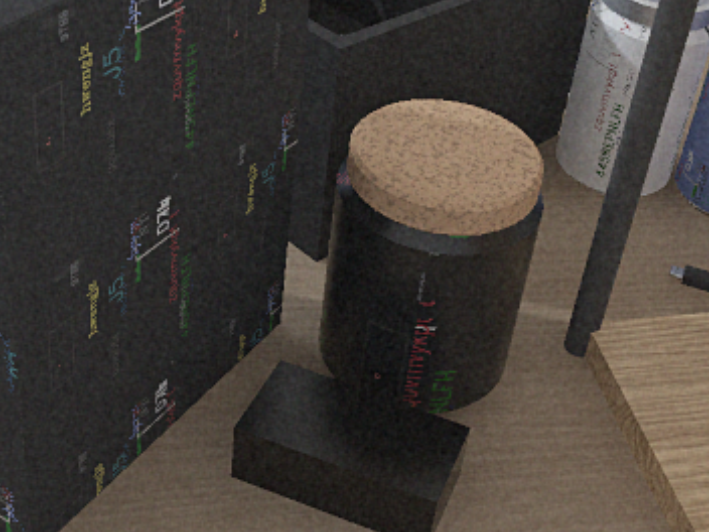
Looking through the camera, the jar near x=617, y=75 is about 23 in away.
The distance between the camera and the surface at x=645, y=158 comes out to 18 in.
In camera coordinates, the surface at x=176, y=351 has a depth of 18 in.
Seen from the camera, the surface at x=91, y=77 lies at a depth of 13 in.
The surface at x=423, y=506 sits 17 in from the camera.
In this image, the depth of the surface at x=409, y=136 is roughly 18 in.
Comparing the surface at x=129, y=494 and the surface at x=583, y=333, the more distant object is the surface at x=583, y=333.
